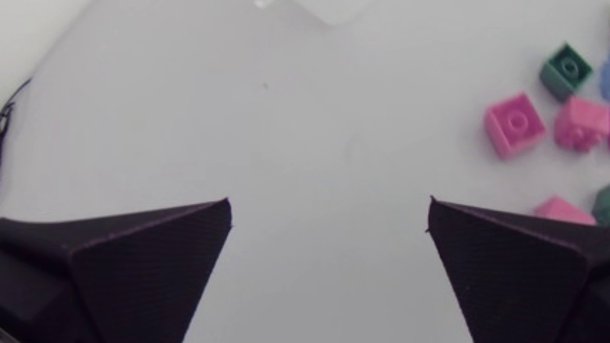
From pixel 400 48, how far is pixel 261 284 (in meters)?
0.201

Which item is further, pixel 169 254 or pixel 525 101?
pixel 525 101

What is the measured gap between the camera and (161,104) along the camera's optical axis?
295 millimetres

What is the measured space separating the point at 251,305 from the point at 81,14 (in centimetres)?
63.1

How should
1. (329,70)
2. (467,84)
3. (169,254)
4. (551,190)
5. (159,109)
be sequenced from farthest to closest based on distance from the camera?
(159,109)
(329,70)
(467,84)
(551,190)
(169,254)

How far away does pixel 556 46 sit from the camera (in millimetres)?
183

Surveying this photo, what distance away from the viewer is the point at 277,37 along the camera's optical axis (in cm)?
27.0

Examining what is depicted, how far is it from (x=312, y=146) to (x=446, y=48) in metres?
0.127

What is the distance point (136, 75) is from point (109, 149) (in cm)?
9.1

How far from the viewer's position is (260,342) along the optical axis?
19.8cm

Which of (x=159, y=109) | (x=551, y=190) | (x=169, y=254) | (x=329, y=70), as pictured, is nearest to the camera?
(x=169, y=254)

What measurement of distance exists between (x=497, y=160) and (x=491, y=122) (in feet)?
0.088

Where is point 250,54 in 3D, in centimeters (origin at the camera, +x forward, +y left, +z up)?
(27.5, 5.1, 10.5)

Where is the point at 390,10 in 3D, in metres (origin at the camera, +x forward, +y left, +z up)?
(0.240, -0.072, 0.135)

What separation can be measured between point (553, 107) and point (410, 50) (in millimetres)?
119

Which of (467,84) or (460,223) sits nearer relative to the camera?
(460,223)

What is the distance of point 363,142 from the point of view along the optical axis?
0.711 feet

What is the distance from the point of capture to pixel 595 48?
16.9 cm

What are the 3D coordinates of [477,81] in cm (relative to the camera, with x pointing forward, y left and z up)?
(20.0, -12.3, 6.2)

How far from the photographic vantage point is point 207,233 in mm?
92

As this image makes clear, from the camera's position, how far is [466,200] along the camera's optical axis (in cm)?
18.3

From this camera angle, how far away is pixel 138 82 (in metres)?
0.321
